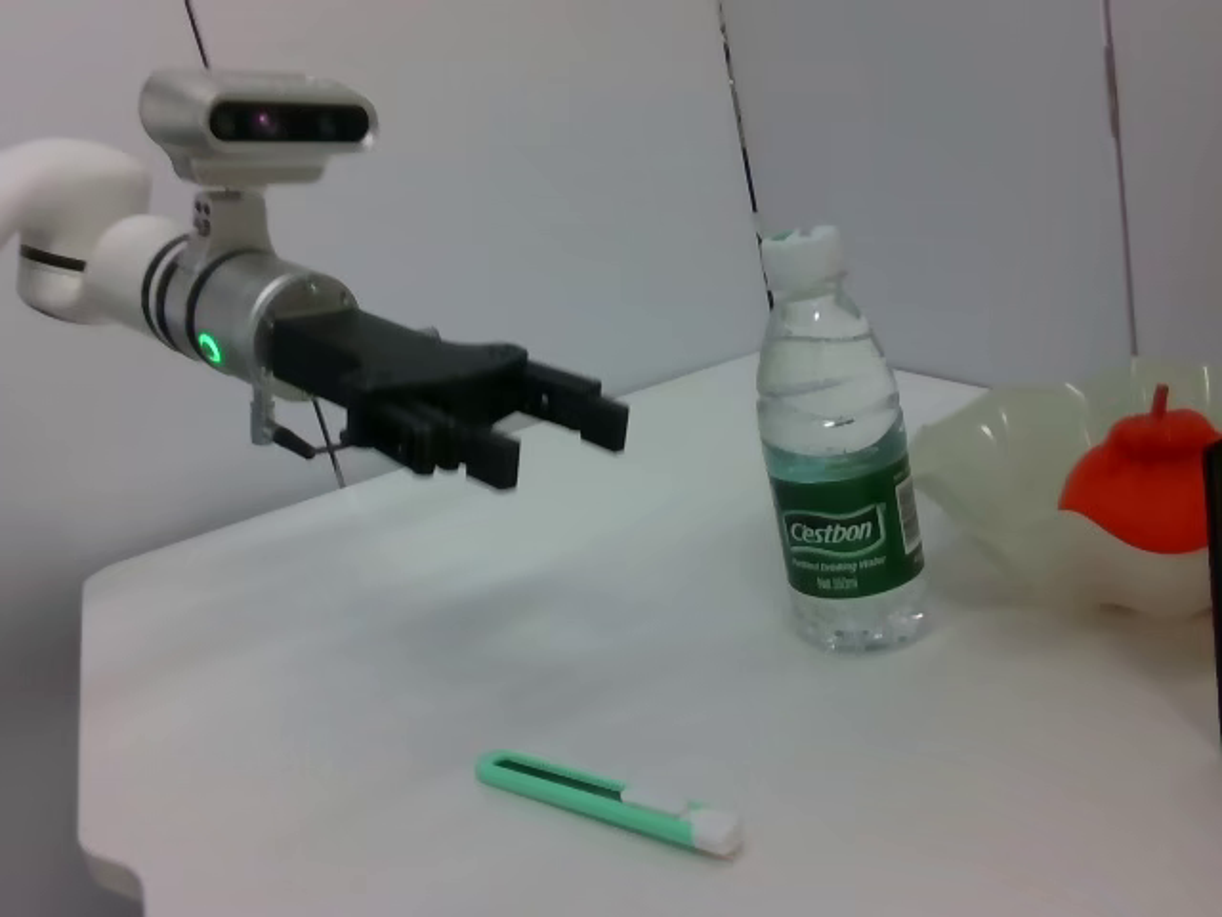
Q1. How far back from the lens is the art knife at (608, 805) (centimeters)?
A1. 41.6

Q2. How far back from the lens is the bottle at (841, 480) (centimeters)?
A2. 46.9

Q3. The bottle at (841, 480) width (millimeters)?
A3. 58

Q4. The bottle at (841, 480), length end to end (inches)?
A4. 7.0

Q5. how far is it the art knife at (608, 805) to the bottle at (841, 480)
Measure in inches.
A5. 6.2

